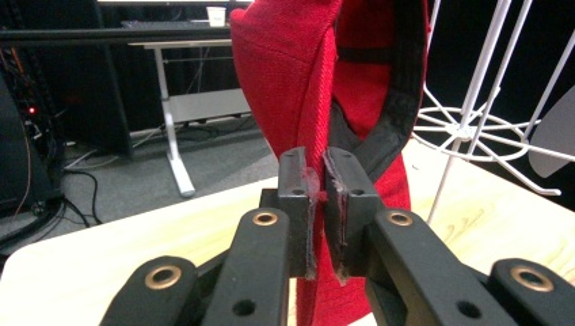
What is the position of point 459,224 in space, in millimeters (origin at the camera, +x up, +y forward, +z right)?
(-98, 459, 272)

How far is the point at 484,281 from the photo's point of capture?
0.207ft

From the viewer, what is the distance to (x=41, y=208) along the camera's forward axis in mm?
1271

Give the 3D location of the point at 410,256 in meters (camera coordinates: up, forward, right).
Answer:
(-0.019, 0.061, 0.026)

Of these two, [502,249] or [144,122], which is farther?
[144,122]

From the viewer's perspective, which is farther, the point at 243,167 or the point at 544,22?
the point at 243,167

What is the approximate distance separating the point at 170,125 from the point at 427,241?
1.643 m

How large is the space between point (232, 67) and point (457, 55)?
4.419 ft

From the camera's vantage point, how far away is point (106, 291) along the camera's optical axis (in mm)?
332

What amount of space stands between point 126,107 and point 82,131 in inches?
13.17

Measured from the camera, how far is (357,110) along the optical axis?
9.47 inches

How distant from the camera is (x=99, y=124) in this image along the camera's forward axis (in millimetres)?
1471

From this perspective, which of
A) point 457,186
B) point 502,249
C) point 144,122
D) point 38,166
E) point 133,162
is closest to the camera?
point 502,249

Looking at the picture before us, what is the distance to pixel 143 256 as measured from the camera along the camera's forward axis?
377 mm

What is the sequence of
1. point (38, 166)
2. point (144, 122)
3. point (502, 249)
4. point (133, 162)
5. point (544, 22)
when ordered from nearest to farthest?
1. point (502, 249)
2. point (544, 22)
3. point (38, 166)
4. point (133, 162)
5. point (144, 122)

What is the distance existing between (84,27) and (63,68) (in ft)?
1.172

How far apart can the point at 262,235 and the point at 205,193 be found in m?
1.480

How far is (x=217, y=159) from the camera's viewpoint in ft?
5.792

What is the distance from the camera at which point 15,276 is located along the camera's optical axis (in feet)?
1.121

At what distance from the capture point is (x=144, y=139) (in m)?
1.893

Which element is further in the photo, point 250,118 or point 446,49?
point 250,118

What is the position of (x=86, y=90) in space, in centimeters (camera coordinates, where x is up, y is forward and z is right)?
(34.9, 140.6, -96.5)

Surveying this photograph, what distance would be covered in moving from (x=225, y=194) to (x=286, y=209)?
0.432m
